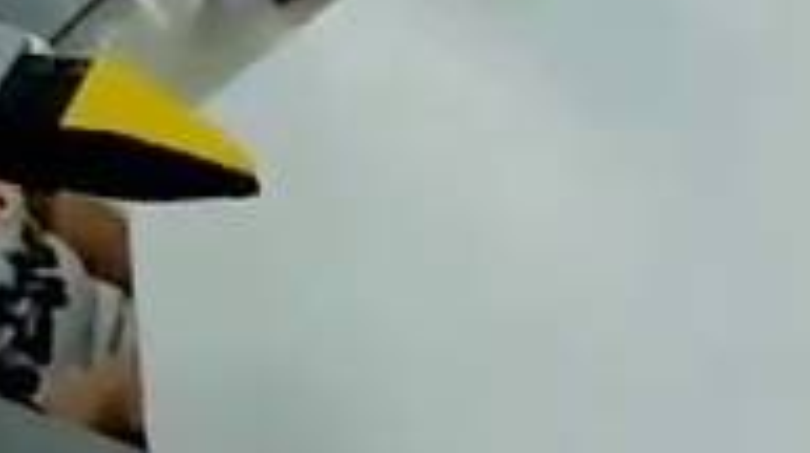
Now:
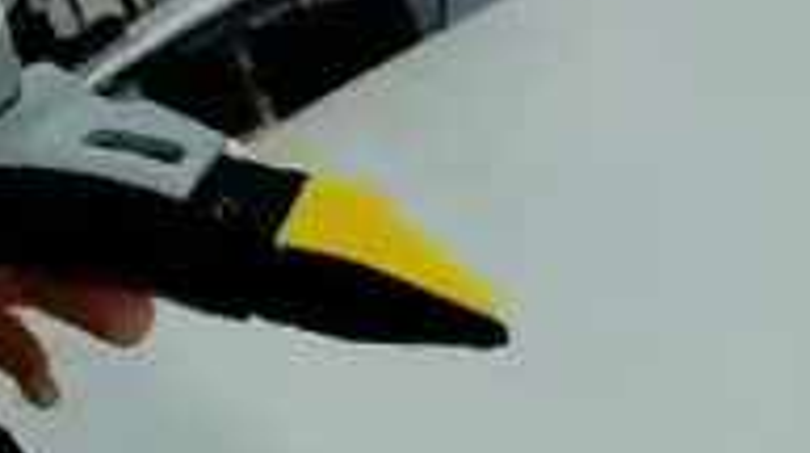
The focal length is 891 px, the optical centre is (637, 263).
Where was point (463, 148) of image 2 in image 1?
out of view
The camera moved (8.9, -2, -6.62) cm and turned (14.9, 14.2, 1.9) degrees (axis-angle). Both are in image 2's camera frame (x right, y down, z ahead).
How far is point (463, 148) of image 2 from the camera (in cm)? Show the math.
Match in image 1: out of view, so can't triangulate
Estimated depth ≈ 46.4 cm
